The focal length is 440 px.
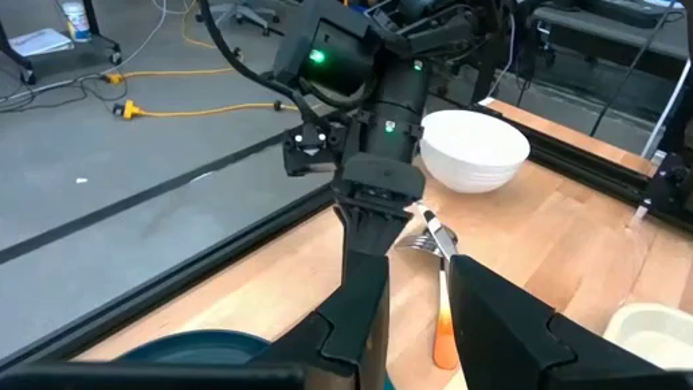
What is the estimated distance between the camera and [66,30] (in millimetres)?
3102

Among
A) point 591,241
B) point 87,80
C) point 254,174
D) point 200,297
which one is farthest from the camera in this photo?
point 87,80

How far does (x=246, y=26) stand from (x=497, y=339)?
4200 millimetres

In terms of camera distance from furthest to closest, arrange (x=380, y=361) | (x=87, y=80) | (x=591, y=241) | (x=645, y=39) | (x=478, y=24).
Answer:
1. (x=87, y=80)
2. (x=645, y=39)
3. (x=591, y=241)
4. (x=478, y=24)
5. (x=380, y=361)

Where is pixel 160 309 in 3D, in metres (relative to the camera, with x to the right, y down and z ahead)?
(-0.171, 0.106, 0.407)

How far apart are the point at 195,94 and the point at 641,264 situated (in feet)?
8.888

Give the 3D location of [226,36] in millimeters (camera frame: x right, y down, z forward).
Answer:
(-986, -1300, 3631)

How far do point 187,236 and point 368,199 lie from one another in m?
1.572

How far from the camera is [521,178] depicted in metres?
0.649

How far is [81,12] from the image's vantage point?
300.6 cm

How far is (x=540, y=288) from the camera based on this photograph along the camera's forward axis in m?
0.468

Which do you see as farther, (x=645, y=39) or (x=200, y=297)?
(x=645, y=39)

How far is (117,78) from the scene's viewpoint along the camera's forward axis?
2.851 metres

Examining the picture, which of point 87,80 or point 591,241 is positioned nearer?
point 591,241

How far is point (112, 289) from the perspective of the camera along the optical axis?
1.500 metres

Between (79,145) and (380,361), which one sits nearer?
(380,361)

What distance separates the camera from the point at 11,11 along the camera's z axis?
3.310m

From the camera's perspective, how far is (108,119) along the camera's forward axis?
245.3 cm

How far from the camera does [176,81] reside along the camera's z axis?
2.901 metres

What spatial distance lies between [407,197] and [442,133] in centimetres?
34.2

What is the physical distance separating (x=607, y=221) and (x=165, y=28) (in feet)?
12.724

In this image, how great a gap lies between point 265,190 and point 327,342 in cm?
199.3

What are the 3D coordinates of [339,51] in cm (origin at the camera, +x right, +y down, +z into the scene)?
(-0.5, -11.1, 33.9)
